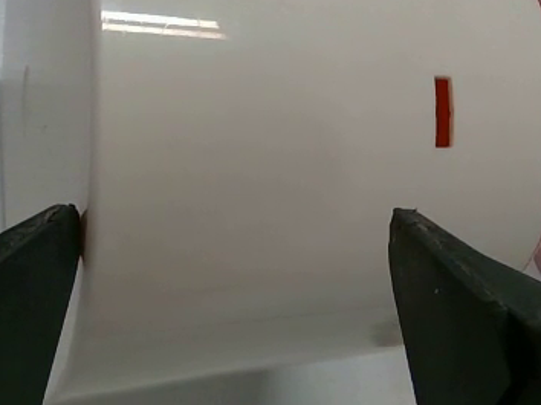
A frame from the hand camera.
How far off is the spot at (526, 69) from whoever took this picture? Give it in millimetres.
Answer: 205mm
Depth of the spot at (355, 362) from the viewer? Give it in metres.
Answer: 0.421m
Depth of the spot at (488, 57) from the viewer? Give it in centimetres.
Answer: 19.8cm
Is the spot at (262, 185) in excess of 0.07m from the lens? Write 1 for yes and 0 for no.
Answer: 1
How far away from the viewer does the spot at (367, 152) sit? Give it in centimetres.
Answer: 17.6cm
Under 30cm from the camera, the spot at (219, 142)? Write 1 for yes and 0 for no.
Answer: 1
